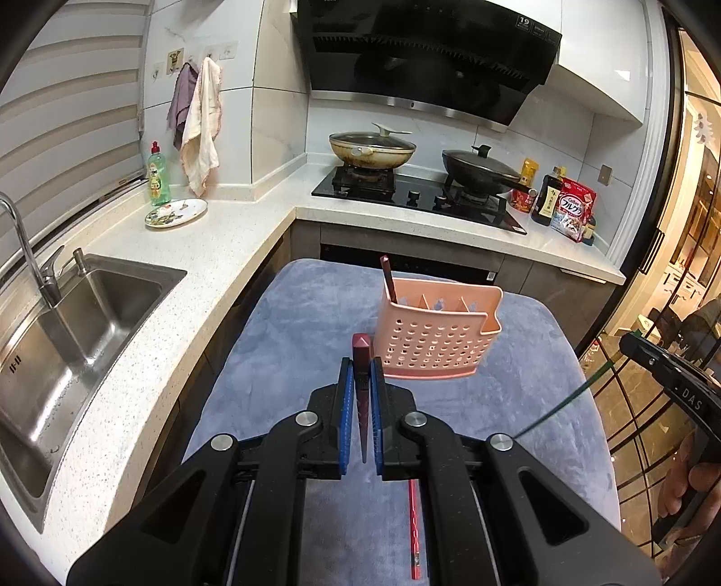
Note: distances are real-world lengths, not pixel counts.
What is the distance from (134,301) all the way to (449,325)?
0.61 metres

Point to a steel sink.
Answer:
(68, 324)

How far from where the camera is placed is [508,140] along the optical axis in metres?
1.06

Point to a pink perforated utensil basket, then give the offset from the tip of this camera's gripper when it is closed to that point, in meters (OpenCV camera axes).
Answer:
(435,332), offset (0.100, 0.019, 0.230)

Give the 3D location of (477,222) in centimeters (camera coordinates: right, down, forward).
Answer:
(38.8, -23.3, 85.2)

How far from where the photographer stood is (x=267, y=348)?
430 mm

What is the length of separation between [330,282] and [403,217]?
0.34m

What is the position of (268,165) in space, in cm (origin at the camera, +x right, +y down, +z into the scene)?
(-31.4, -43.2, 83.3)

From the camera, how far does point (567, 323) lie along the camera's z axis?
95.9cm

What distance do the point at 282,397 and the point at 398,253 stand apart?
59.8 centimetres

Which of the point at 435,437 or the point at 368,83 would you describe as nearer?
the point at 435,437

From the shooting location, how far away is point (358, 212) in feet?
2.54

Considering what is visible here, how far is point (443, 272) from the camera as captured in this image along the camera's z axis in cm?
87.6

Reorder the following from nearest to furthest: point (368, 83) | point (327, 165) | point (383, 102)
point (368, 83) < point (383, 102) < point (327, 165)

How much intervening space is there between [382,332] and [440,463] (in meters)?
0.32

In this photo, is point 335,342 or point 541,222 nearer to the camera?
point 335,342

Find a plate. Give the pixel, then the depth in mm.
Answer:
[175,213], 657 mm

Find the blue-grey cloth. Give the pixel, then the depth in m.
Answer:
[293, 342], 0.450 m

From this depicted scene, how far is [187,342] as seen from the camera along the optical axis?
0.34 metres

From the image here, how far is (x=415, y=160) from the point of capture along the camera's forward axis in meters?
1.20

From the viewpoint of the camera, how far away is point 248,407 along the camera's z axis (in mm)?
342
